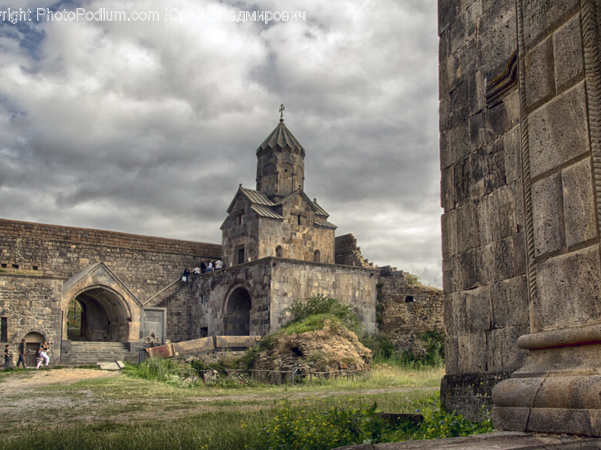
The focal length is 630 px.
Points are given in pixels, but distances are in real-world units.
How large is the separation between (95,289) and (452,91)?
22.0m

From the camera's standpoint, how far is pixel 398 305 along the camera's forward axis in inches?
1049

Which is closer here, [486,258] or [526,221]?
[526,221]

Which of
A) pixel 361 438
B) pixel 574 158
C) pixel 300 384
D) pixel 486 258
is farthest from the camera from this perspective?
pixel 300 384

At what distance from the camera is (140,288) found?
98.6 feet

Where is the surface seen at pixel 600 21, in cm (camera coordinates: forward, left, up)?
(359, -173, 118)

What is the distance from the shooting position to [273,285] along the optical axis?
2391 centimetres

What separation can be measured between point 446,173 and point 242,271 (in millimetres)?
18474

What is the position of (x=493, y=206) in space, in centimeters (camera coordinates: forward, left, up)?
(686, -212, 21)

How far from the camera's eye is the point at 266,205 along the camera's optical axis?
2901cm

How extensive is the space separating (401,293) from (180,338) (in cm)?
1059

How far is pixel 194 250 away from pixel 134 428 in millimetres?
24305

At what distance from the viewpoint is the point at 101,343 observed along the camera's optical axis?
25624mm

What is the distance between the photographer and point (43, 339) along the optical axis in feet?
77.9

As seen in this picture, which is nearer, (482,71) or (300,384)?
(482,71)

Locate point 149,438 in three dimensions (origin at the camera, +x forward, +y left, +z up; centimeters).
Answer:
(671, 161, -228)

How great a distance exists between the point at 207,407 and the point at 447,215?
5.81m

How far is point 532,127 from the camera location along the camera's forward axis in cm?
392

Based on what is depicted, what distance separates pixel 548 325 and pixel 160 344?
24.2 metres

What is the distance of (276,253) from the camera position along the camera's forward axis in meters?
28.6

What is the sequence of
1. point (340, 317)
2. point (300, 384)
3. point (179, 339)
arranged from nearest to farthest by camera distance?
point (300, 384), point (340, 317), point (179, 339)

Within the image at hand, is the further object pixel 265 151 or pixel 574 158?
pixel 265 151

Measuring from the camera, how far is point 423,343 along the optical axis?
25.2m
